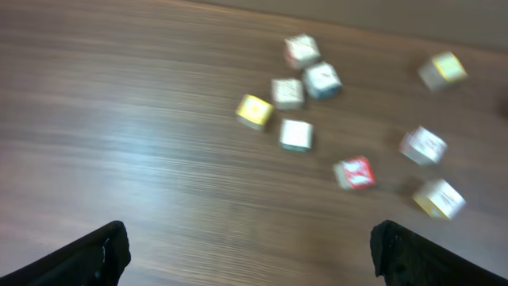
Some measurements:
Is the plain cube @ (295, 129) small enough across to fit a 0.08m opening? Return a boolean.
true

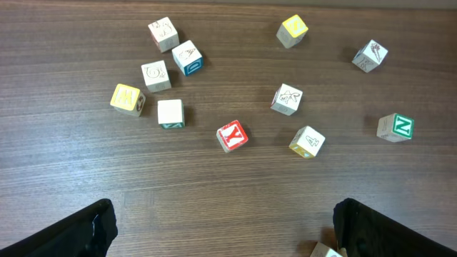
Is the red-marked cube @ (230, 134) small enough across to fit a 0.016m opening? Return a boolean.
false

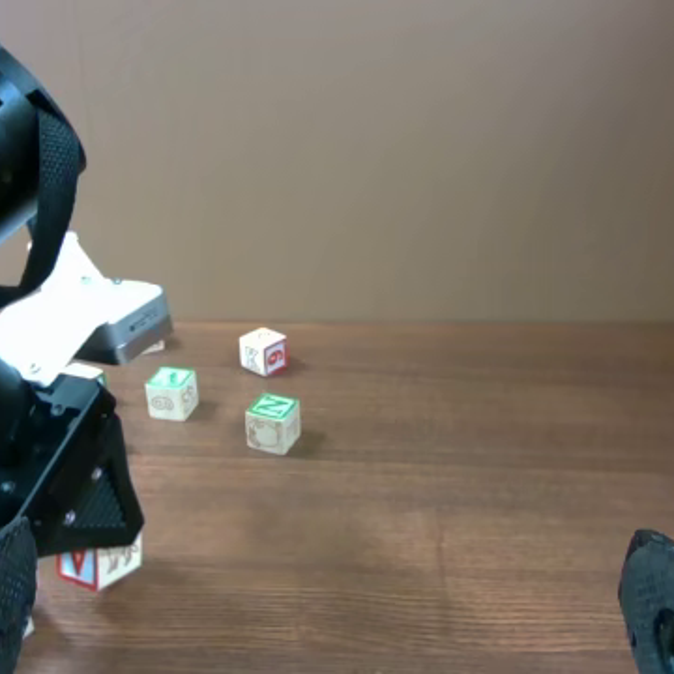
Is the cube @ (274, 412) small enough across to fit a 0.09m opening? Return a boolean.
true

